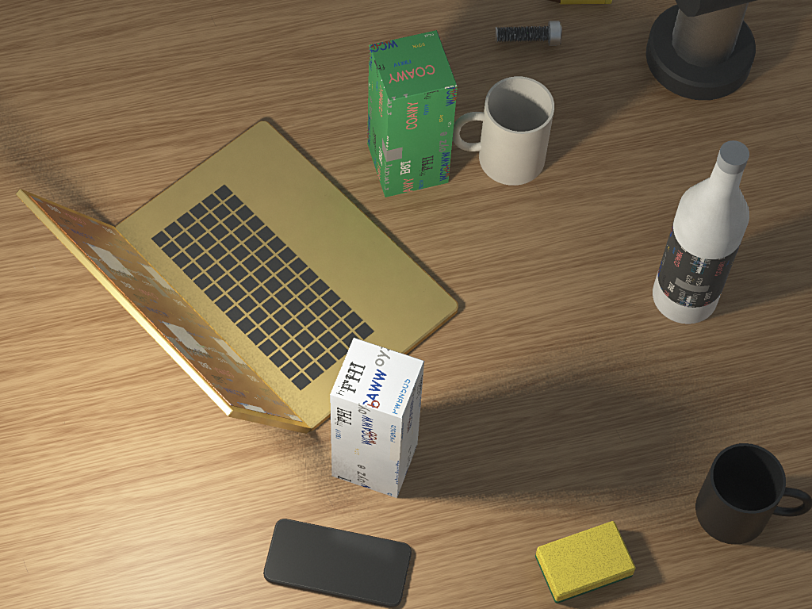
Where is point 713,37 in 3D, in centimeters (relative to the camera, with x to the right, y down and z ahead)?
(36.7, -31.9, 213.7)

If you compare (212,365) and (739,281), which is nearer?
(212,365)

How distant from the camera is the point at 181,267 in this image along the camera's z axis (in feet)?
6.760

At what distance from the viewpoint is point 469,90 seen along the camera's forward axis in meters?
2.206

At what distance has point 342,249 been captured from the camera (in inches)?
81.87

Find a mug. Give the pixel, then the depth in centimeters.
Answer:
(507,146), 207.1 centimeters

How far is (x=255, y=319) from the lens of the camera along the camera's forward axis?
6.664 ft

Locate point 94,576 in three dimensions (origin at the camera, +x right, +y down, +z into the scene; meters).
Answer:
(-0.330, 0.288, 1.896)

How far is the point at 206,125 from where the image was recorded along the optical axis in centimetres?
217.0

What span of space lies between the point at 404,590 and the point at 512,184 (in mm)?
524

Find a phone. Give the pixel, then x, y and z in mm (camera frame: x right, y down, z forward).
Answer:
[338,562], at (-72, 274, 1902)

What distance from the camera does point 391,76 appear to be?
196.7 cm

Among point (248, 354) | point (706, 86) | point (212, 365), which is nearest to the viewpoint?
point (212, 365)

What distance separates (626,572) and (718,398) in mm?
247

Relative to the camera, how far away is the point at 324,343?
201.9 cm

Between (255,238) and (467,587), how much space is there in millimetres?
483

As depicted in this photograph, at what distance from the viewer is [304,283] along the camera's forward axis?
2.057 metres

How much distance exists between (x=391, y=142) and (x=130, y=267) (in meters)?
0.325

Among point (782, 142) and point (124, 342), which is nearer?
point (124, 342)
